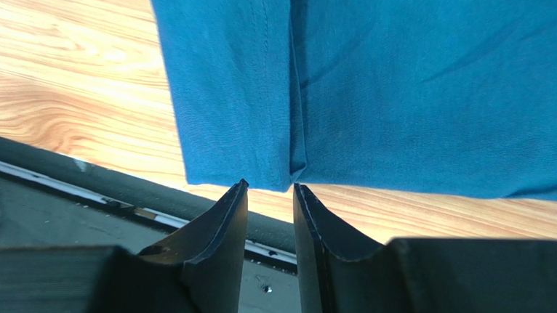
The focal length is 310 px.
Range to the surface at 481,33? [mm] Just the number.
132

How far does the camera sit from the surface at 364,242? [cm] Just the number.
8.0

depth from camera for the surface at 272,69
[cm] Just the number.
15.4

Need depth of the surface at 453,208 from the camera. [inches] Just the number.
6.8

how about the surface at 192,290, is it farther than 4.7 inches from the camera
No.

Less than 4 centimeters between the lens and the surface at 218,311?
No.

